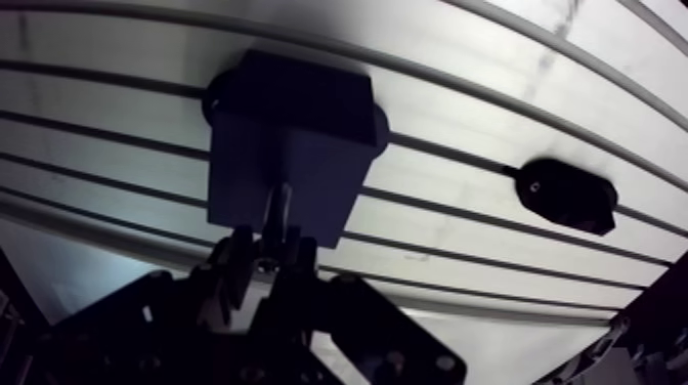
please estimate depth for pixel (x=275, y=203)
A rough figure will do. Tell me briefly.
Close to 18 cm.
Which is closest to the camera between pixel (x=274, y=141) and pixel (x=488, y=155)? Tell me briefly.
It looks like pixel (x=274, y=141) is nearer.
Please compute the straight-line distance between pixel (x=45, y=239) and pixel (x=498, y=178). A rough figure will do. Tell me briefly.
Close to 43 cm.
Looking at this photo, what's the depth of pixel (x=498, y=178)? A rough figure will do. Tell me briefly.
Roughly 27 cm.
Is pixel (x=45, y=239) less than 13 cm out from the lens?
no
